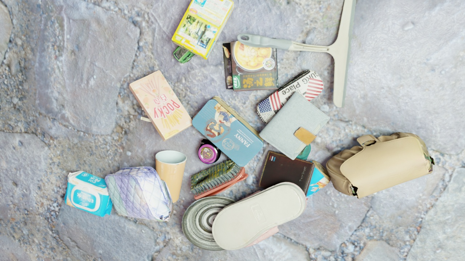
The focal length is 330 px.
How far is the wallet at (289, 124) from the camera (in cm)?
74.7
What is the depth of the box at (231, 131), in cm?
80.3
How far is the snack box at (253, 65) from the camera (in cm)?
76.3
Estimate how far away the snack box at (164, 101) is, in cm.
80.0
